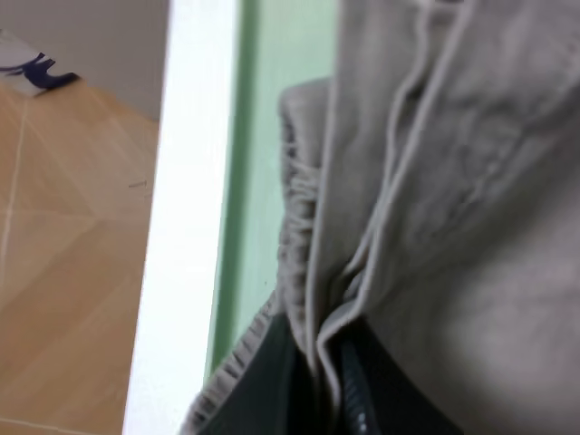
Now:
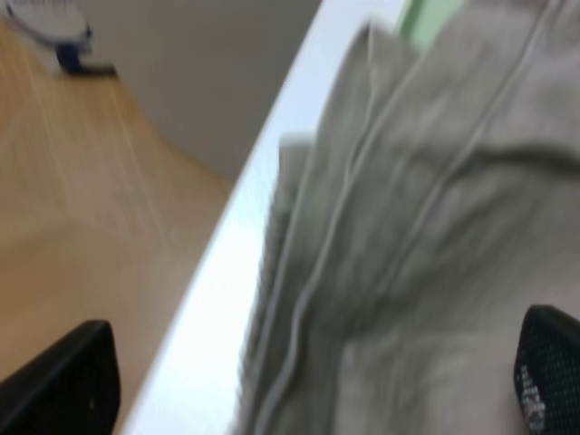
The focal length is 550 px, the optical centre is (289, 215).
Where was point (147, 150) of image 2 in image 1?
[142, 134]
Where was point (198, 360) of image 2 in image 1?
[164, 376]
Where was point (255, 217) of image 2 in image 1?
[173, 236]
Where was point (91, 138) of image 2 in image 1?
[89, 141]
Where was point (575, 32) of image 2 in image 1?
out of view
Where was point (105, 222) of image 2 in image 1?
[130, 214]
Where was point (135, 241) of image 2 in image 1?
hidden
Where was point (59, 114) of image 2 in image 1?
[52, 129]
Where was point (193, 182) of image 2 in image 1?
hidden
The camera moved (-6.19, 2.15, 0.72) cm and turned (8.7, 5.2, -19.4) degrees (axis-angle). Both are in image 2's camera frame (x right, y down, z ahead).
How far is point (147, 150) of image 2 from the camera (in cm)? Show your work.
Match in image 1: (142, 134)
Lens distortion: small
Without the rotation = (142, 134) rotated by (-8.7, -5.2, 19.4) degrees = (113, 163)
Disparity in x = 113 − 147 = -34 px
Pixels from centre = 113 − 289 = -176 px
Depth = (focal length × move right − pixels from centre × move ahead) / disparity = (550 × (-6.19) − (-176) × 0.72) / (-34) = (-3404.5 − (-126.72)) / (-34) = -3277.78 / (-34) = 96.4 cm
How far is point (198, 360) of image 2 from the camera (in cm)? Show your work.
Match in image 1: (164, 376)
Lens distortion: small
Without the rotation = (164, 376) rotated by (-8.7, -5.2, 19.4) degrees = (37, 411)
Disparity in x = 37 − 198 = -161 px
Pixels from centre = 37 − 289 = -252 px
Depth = (focal length × move right − pixels from centre × move ahead) / disparity = (550 × (-6.19) − (-252) × 0.72) / (-161) = (-3404.5 − (-181.44)) / (-161) = -3223.06 / (-161) = 20.0 cm
